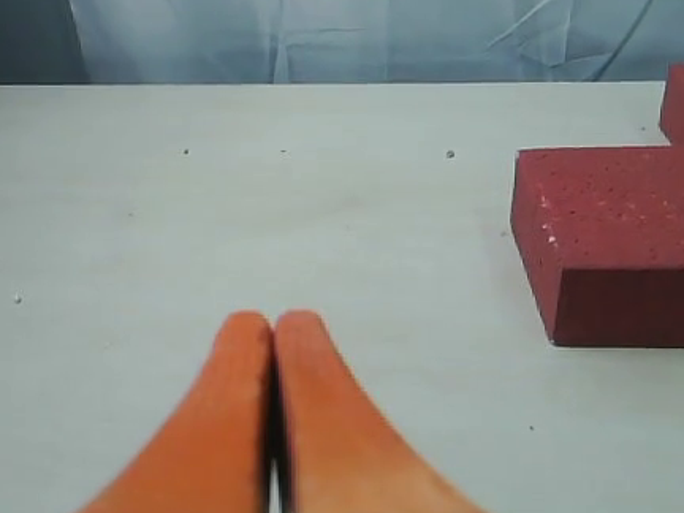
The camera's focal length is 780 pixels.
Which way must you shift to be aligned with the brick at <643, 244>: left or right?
Right.
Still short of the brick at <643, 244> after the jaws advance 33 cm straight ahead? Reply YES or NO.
NO
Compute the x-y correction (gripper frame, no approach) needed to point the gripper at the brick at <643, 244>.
18.1 cm right, 9.7 cm down.
